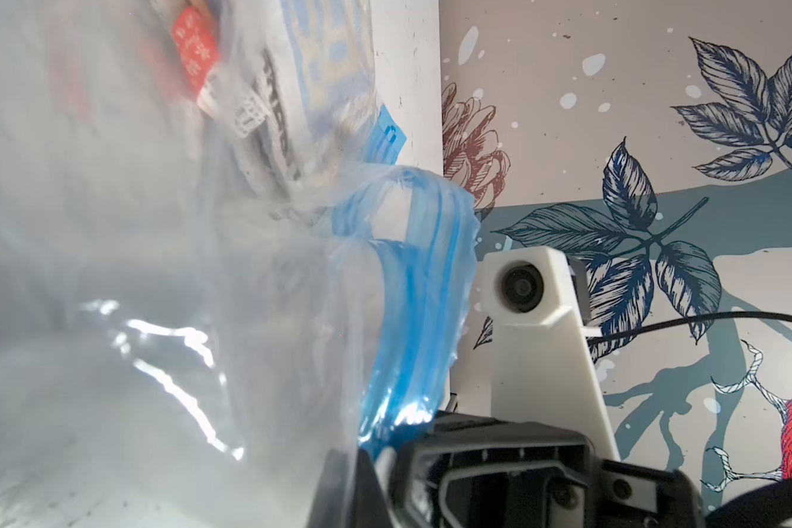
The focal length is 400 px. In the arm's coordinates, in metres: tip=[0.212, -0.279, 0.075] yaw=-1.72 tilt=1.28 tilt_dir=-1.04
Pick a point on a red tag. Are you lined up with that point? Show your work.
Red tag: pixel (195, 41)
Where the gripper would land if lowered straight down: (148, 439)
Error right in the image ≈ -0.005 m, after correcting for the viewing angle (in raw pixels, the point is right of the landing spot)
Error up in the image ≈ 0.116 m
Image right, in the arm's axes = (cos(yaw), sin(yaw)) = (cos(-1.72), sin(-1.72)) = (-0.149, -0.989)
Image up, in the arm's axes = (-sin(yaw), cos(yaw)) = (0.989, -0.149)
Move = error right × image right + error up × image up = -0.005 × (-0.149, -0.989) + 0.116 × (0.989, -0.149) = (0.115, -0.012) m
Target = tip + move = (0.212, -0.279) + (0.115, -0.012) = (0.327, -0.291) m
Distance to move = √(0.115² + (-0.012)²) = 0.116 m
Lined up (within 0.02 m)? 0.116 ≥ 0.02, so no
